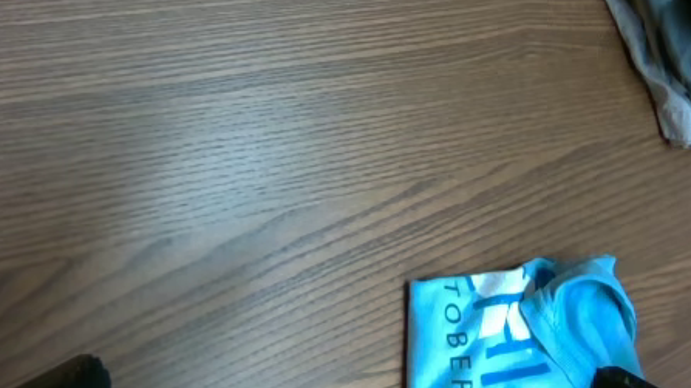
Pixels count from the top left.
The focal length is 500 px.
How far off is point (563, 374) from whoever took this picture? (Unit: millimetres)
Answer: 355 millimetres
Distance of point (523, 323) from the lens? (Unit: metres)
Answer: 0.364 metres
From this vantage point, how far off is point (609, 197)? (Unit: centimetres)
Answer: 43.2 centimetres
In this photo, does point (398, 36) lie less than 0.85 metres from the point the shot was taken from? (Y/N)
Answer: Y
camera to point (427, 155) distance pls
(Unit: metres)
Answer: 0.369 metres
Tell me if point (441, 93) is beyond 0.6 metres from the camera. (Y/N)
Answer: N
